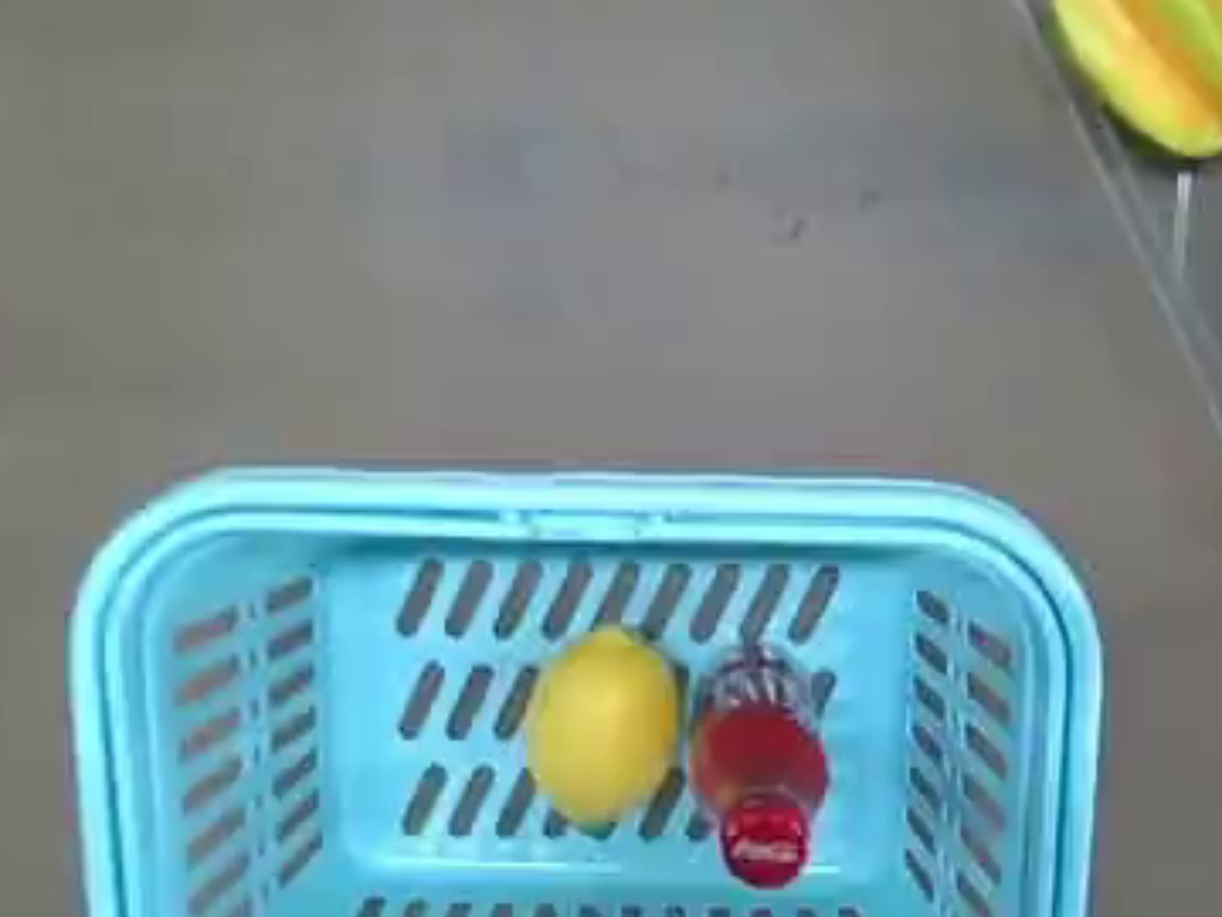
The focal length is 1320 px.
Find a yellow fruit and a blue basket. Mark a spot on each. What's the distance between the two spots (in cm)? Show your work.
Yellow fruit: pixel (605, 721), depth ~ 53.3 cm
Blue basket: pixel (575, 494), depth ~ 39.9 cm
Offset in the image plane ~ 8.1 cm
Depth offset = 53.3 - 39.9 = 13.4 cm
Straight-line distance = sqrt(offset in the image plane**2 + depth offset**2) = sqrt(8.1**2 + 13.4**2) = 15.7 cm
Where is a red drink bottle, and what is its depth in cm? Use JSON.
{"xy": [755, 765], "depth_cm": 44.4}
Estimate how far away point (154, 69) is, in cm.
55.0
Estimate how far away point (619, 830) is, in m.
0.604
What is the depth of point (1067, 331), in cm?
56.0
